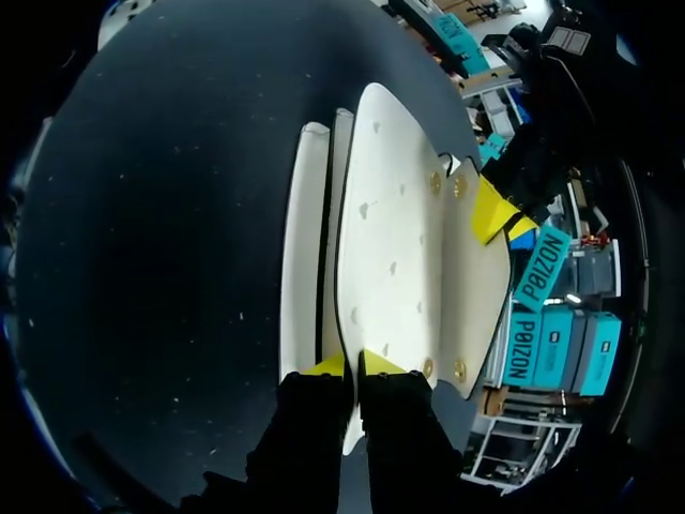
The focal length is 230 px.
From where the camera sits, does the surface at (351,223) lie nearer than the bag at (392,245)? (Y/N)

Y

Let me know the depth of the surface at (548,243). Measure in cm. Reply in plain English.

The camera sees the surface at (548,243) at a depth of 66.0 cm.

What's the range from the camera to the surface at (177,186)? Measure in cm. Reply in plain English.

The camera is separated from the surface at (177,186) by 8.1 cm.

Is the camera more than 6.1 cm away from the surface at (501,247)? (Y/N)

Y

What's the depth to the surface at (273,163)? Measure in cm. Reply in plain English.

Measured from the camera, the surface at (273,163) is 12.0 cm away.

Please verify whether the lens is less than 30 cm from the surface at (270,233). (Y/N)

Y

